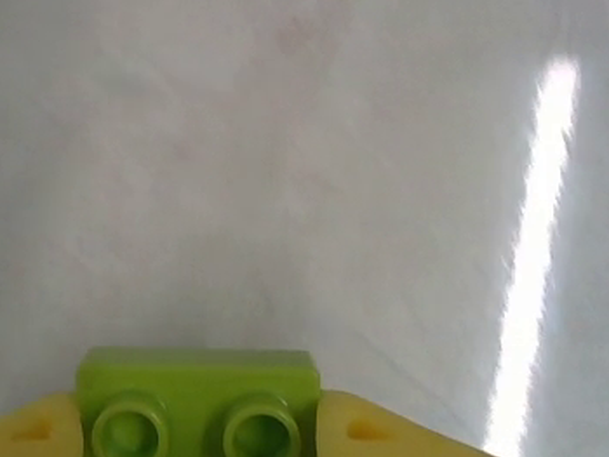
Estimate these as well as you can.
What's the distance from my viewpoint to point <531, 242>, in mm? approximately 136 millimeters
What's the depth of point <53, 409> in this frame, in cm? approximately 8.3 centimeters
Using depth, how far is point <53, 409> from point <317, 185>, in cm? approximately 6.7 centimeters
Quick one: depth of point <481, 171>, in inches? approximately 5.4 inches
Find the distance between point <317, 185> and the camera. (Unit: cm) approximately 13.3 centimeters
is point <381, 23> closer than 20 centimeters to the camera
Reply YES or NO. YES
